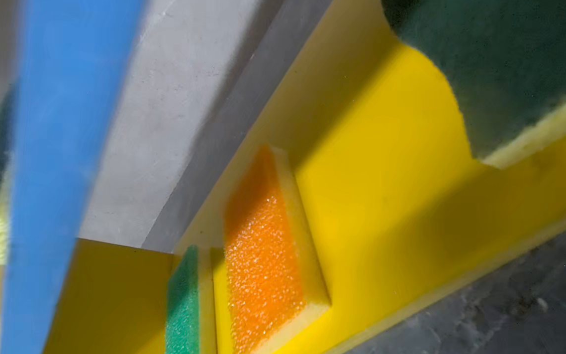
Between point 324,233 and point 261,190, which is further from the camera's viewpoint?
point 261,190

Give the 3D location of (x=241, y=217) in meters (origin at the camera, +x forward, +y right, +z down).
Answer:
(0.234, -0.029, 0.027)

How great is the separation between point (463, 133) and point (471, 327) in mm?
70

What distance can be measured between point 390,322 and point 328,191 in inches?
2.94

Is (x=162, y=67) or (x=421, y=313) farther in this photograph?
(x=162, y=67)

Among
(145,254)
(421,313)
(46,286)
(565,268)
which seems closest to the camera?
(46,286)

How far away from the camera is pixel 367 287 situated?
153 millimetres

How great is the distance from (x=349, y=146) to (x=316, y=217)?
0.142 ft

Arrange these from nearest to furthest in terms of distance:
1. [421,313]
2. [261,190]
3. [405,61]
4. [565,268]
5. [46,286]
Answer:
[46,286] → [565,268] → [421,313] → [405,61] → [261,190]

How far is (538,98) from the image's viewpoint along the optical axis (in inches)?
3.84

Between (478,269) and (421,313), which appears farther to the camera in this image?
(421,313)

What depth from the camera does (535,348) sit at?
0.347 ft

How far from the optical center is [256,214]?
0.218m

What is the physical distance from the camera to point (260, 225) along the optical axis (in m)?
0.211

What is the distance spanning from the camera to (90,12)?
4.3 cm

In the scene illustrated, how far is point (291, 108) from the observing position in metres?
0.257

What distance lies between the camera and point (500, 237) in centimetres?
11.3

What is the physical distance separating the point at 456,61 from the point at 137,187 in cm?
57.0

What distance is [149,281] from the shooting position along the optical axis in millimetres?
389

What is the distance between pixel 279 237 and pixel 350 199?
0.147 ft

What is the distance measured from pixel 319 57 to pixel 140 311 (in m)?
0.310

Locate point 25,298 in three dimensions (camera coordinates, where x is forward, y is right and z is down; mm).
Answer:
(85, -67, 30)

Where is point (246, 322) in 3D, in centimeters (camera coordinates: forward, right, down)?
(19.3, -2.2, 8.1)
